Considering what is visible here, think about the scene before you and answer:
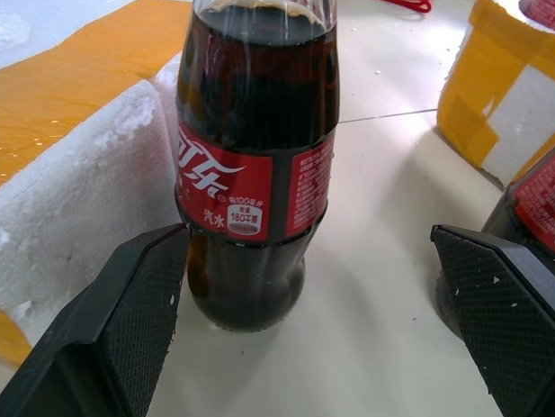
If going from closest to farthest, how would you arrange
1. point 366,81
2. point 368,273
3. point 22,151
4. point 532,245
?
point 22,151
point 532,245
point 368,273
point 366,81

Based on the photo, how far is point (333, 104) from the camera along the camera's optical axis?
0.12 m

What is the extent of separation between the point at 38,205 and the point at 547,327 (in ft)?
0.38

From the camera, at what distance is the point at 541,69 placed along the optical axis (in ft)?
0.69

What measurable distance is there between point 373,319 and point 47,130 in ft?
0.52

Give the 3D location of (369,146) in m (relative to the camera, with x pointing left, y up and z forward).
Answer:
(-0.070, 0.048, 0.273)

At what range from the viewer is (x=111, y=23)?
161 mm

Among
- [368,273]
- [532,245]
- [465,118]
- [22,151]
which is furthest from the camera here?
[465,118]

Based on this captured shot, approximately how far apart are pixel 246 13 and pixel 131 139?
0.06m

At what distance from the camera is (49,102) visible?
0.377 feet

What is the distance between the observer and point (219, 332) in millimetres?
166

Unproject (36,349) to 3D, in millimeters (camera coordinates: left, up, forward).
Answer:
(39, -23, 57)

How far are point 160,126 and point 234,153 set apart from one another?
0.04 metres

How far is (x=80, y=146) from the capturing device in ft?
0.34

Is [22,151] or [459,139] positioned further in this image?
[459,139]

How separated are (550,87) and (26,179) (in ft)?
0.88

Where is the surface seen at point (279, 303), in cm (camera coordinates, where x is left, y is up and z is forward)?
(-0.1, -4.5, 16.9)

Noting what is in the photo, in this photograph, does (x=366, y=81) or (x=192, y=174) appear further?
(x=366, y=81)

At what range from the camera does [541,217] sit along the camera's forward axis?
13.6cm

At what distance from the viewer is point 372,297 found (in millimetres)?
185

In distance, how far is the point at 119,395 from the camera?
62mm

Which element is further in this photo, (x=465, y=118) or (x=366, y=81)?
(x=366, y=81)

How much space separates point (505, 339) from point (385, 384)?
0.10 m
